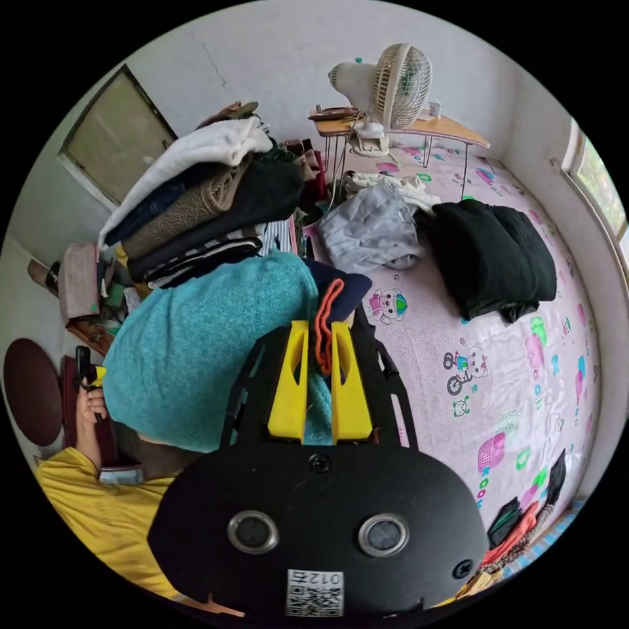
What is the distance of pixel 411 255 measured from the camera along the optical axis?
1.470 feet

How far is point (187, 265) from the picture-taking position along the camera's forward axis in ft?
0.852

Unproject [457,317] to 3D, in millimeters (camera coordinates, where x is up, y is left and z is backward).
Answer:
(9, -381, -410)

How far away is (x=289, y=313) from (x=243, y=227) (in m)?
0.166

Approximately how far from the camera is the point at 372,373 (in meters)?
0.079

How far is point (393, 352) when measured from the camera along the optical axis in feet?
1.367

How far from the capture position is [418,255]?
439 millimetres

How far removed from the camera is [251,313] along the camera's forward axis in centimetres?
13.4

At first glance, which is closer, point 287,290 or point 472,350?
point 287,290

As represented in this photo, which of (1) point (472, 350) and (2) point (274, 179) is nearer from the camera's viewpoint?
(2) point (274, 179)

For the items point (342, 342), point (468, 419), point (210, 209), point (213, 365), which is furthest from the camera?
point (468, 419)

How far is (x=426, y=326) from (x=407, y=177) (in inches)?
19.87

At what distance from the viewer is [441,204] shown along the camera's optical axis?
401 millimetres

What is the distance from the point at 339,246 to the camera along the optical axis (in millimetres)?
498

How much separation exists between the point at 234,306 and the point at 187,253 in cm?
20.1

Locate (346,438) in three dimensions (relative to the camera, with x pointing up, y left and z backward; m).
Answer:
(-0.042, -0.011, -0.058)

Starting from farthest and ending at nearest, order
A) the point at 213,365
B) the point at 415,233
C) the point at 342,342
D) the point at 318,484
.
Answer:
the point at 415,233, the point at 213,365, the point at 342,342, the point at 318,484

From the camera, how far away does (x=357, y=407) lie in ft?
0.216

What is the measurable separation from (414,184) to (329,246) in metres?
0.377

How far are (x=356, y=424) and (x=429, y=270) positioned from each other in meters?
0.546

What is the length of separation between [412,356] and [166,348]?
1.512 feet

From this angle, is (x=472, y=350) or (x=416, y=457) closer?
(x=416, y=457)

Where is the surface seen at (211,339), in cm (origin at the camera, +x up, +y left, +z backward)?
(-1.5, 8.0, -12.9)
